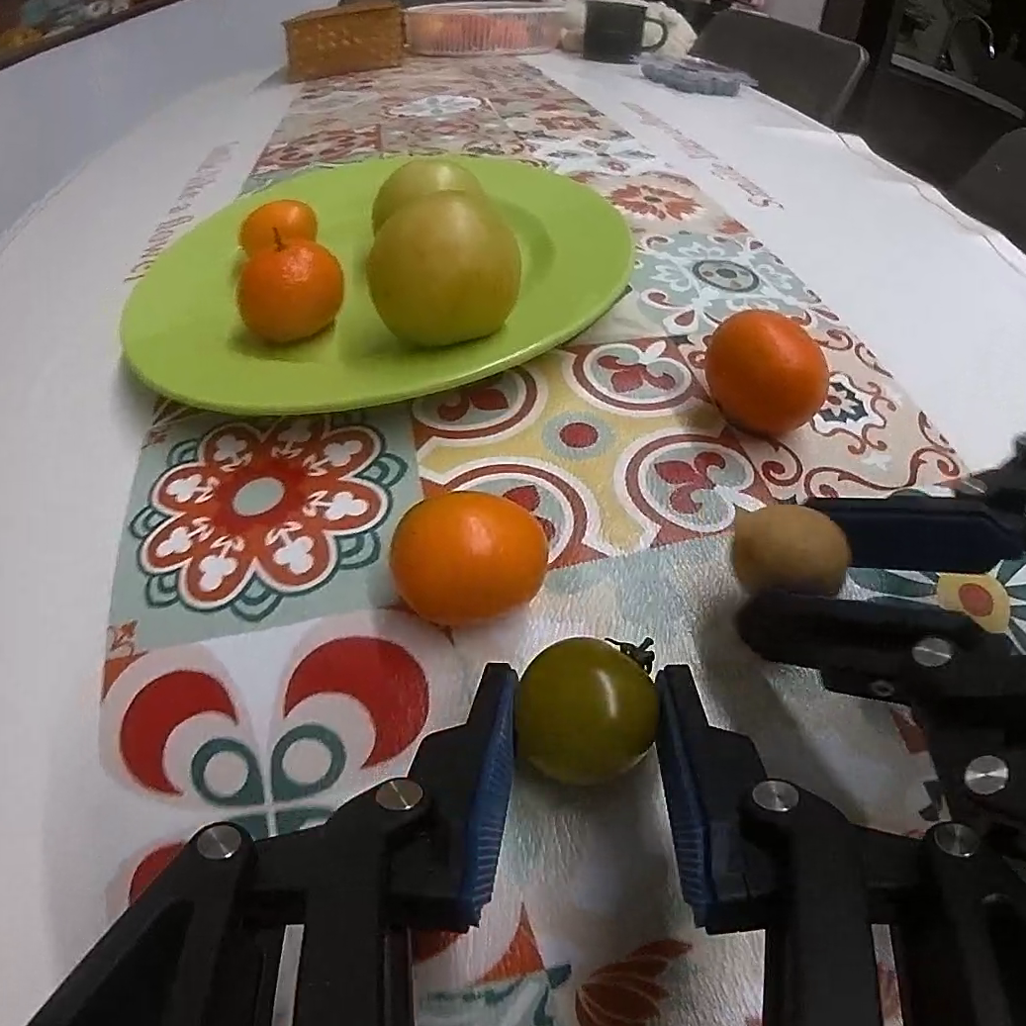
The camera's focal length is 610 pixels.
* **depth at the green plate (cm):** 18
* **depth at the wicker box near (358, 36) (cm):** 55
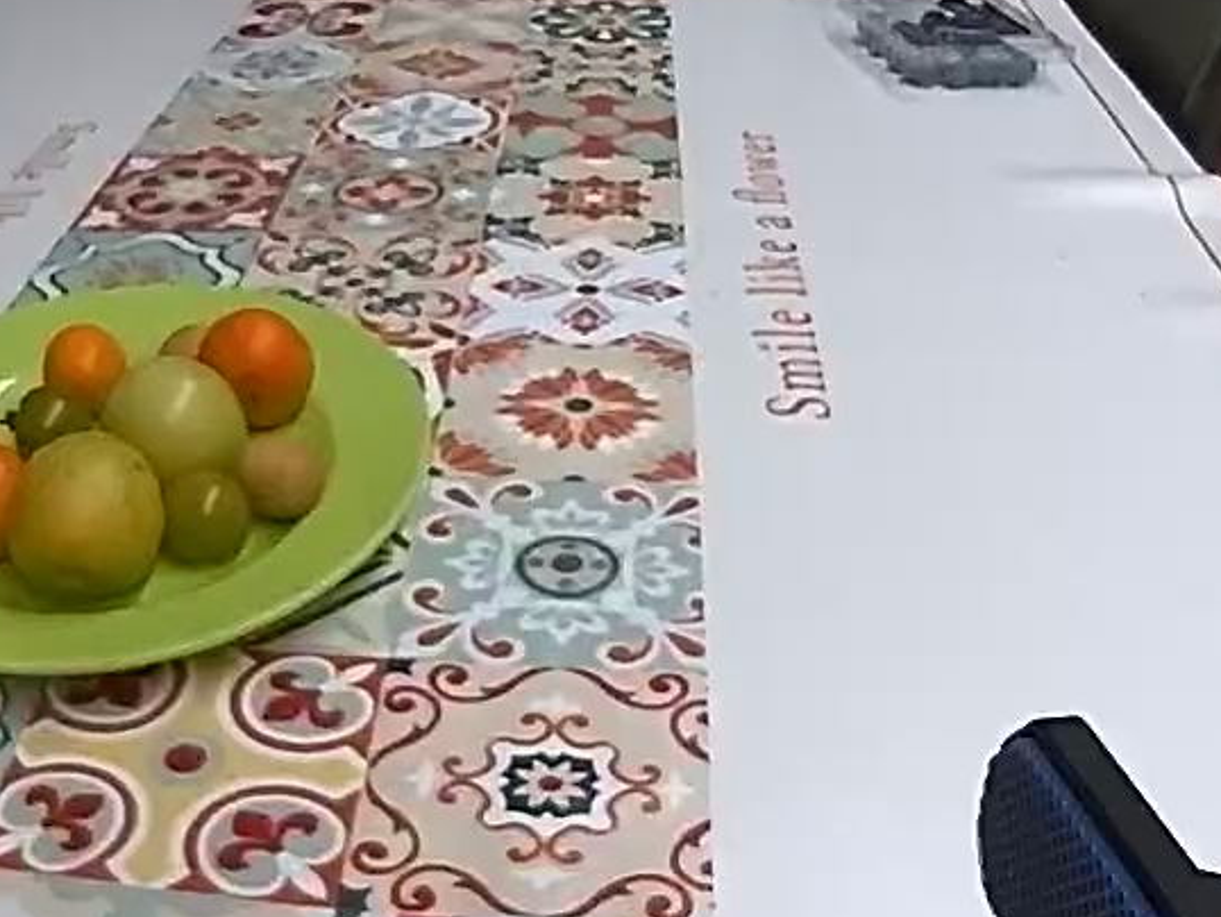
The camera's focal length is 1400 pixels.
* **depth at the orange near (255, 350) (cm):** 47
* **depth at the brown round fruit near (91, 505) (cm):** 39
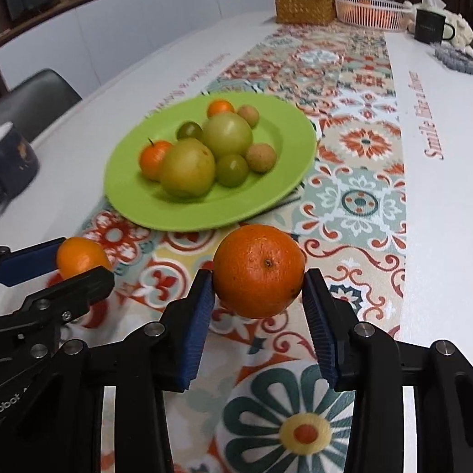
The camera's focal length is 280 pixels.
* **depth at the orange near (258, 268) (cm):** 11
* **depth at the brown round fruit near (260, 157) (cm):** 24
